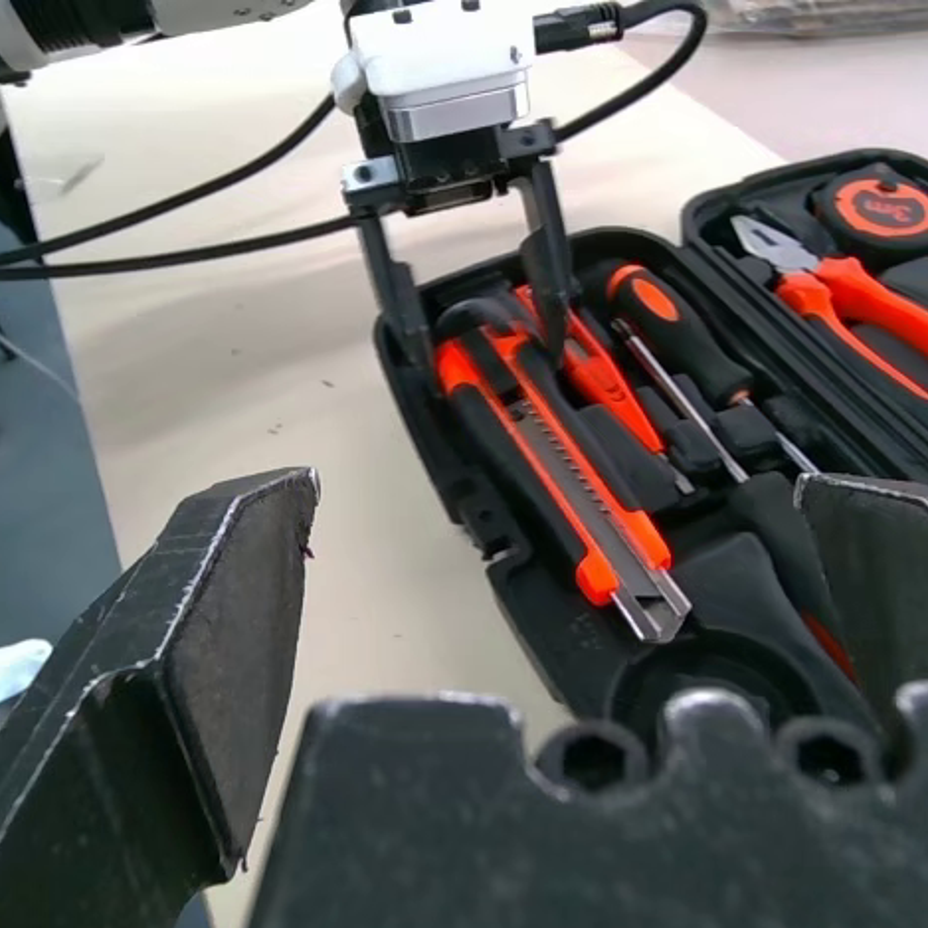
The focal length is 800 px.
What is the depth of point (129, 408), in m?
0.332
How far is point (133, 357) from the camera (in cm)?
35.2
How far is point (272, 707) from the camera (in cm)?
8.1
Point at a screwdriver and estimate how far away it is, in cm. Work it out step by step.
Location: (760, 499)
Edge pixels: (729, 502), (773, 473)
Apparent span = √((773 − 729)² + (502 − 473)²) = 53 px
Physical span ≈ 1.8 cm
Depth = focal length × physical span ÷ apparent span = 800 × 1.8 ÷ 53 = 27.2 cm
